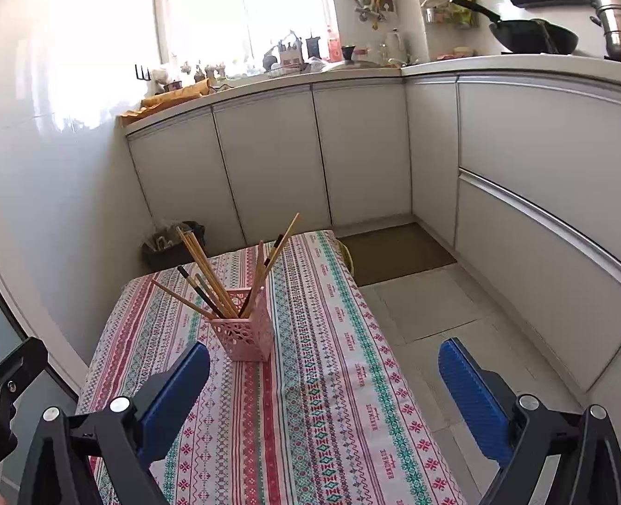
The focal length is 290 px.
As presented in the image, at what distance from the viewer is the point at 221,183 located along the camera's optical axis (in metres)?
1.130

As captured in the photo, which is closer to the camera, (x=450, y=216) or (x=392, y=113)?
(x=450, y=216)

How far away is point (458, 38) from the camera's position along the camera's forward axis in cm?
106.4

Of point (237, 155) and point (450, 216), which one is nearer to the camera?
point (450, 216)

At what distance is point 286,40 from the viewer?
1.293 meters

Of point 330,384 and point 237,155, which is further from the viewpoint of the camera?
point 237,155

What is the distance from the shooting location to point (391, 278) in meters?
1.049

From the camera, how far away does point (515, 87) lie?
1.529 ft

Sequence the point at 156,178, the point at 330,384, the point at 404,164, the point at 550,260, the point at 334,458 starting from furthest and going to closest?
the point at 404,164 > the point at 156,178 > the point at 550,260 > the point at 330,384 > the point at 334,458

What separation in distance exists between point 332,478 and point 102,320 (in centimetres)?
76.3

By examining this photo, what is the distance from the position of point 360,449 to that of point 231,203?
3.539 ft

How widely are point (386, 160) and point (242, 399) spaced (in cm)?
110.4

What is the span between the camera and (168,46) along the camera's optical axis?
4.146ft

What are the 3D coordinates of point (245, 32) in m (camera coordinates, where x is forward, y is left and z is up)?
(1.331, 0.416, 1.342)

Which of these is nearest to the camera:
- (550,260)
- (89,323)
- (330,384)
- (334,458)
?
(334,458)

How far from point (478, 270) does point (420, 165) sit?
0.510 metres

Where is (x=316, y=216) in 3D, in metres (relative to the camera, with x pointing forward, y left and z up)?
(1.270, -0.028, 0.162)

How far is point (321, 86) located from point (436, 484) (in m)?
1.203

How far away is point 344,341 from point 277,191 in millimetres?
871

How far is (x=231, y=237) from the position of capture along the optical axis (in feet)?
4.117

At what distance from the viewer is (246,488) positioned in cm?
24.6

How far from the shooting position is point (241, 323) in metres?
0.385

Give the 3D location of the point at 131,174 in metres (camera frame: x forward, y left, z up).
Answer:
(0.993, 0.746, 0.329)
